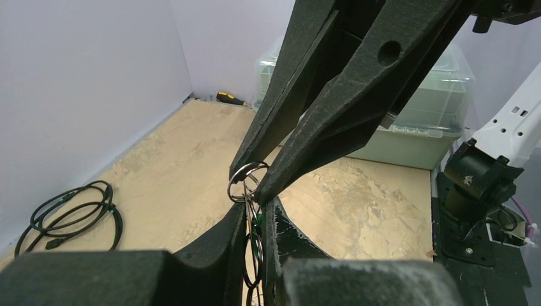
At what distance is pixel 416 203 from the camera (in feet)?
1.726

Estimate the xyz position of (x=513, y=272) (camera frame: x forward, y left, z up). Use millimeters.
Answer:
(408, -360, -176)

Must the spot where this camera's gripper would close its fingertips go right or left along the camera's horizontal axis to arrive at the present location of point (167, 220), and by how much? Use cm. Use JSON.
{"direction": "left", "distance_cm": 19.9}

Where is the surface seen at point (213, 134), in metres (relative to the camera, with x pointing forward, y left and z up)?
(0.742, 0.166, 0.057)

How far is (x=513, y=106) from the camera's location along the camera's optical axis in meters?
0.366

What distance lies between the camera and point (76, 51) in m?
0.576

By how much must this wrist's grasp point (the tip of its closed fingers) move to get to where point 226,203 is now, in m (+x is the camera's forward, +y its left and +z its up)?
(0.405, 0.089, -0.072)

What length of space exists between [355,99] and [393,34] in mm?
26

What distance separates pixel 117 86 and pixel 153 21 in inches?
8.37

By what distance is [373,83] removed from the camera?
0.103 metres

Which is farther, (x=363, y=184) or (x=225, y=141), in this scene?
(x=225, y=141)

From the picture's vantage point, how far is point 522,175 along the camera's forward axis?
558mm

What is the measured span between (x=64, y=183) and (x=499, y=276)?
83.5 centimetres

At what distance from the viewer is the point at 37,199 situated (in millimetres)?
558

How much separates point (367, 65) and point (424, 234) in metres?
0.468

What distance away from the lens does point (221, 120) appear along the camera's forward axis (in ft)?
2.604

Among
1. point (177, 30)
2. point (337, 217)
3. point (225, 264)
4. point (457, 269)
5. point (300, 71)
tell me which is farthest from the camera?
point (177, 30)

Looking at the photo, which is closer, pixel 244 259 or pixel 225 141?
pixel 244 259

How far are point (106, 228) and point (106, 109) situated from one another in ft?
0.996

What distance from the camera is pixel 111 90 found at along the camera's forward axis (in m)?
0.667

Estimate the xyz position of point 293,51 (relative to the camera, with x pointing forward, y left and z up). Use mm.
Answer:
(116, -8, 44)

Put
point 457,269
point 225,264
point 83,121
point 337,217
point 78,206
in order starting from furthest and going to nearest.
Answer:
point 83,121 > point 78,206 > point 337,217 > point 457,269 > point 225,264

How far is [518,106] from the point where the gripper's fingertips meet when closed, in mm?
404

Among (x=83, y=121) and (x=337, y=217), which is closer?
(x=337, y=217)

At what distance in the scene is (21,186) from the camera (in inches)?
20.81

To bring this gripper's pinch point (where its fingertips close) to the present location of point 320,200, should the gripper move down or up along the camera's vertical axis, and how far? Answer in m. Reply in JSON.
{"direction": "down", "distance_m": 0.066}
